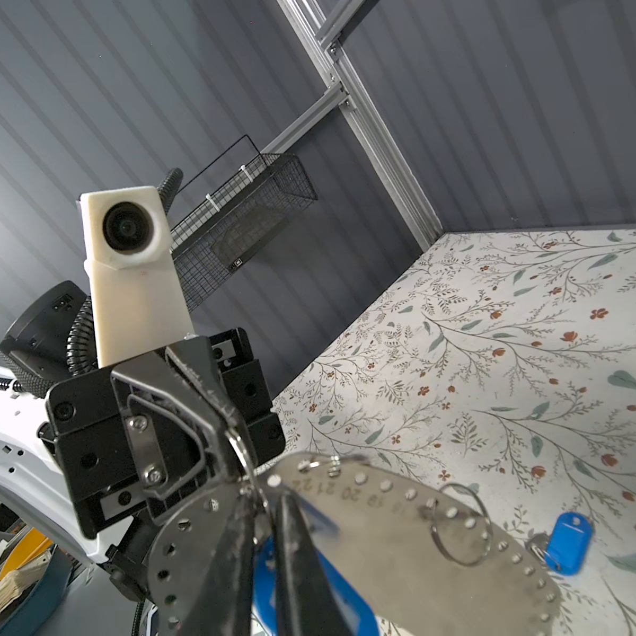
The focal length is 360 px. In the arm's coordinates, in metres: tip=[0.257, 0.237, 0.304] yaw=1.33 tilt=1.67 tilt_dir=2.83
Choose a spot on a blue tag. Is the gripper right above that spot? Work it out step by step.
Blue tag: at (572, 531)
Going straight down, the gripper lands: below the picture
Gap right in the picture ≈ 0.099 m
Gap up in the picture ≈ 0.139 m
Picture right, in the arm's axes = (cos(yaw), sin(yaw)) = (cos(1.33), sin(1.33)) = (0.238, 0.971)
Picture up, in the arm's axes = (-sin(yaw), cos(yaw)) = (-0.971, 0.238)
Move = gap right × picture right + gap up × picture up = 0.099 × (0.238, 0.971) + 0.139 × (-0.971, 0.238) = (-0.111, 0.129) m
Target = tip + move = (0.257, 0.237) + (-0.111, 0.129) = (0.146, 0.366) m
Distance to move = √((-0.111)² + 0.129²) = 0.170 m
Lined up (within 0.02 m)? 0.170 ≥ 0.02, so no
